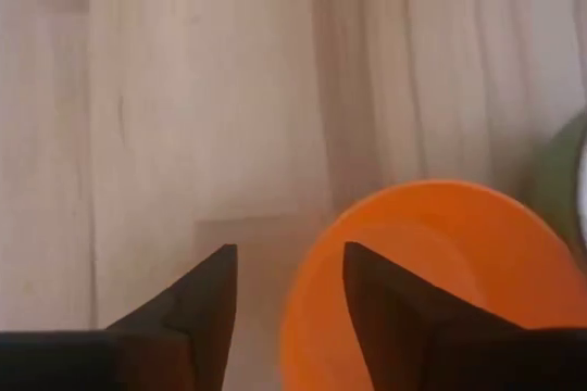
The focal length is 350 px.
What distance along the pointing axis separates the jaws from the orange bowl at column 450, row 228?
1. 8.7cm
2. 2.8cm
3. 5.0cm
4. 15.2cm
3
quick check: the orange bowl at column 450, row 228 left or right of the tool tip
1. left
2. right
2
